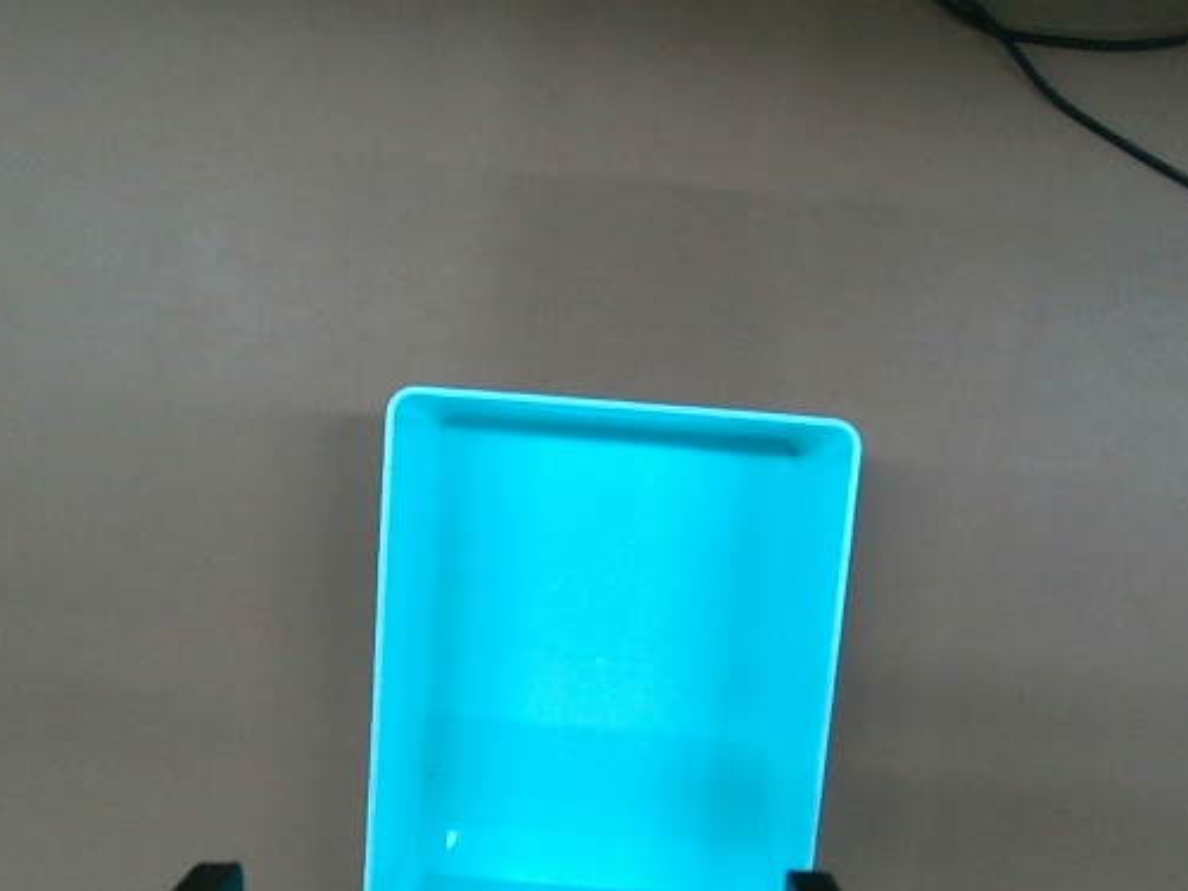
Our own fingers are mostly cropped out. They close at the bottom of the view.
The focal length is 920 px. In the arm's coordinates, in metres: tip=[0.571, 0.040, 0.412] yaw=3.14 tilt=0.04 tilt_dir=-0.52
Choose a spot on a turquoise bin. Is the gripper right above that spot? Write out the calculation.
Turquoise bin: pixel (611, 576)
Where the gripper would land: (583, 586)
Error right in the image: about 0.018 m
Error up in the image: about 0.007 m
Image right, in the arm's axes = (cos(yaw), sin(yaw)) = (cos(3.14), sin(3.14)) = (-1.000, 0.002)
Image up, in the arm's axes = (-sin(yaw), cos(yaw)) = (-0.002, -1.000)
Move = error right * image right + error up * image up = 0.018 * (-1.000, 0.002) + 0.007 * (-0.002, -1.000) = (-0.018, -0.007) m
New position = tip + move = (0.571, 0.040) + (-0.018, -0.007) = (0.553, 0.033) m
Length of the move = sqrt((-0.018)^2 + (-0.007)^2) = 0.019 m
Lined up (within 0.02 m)? 0.019 < 0.02, so yes
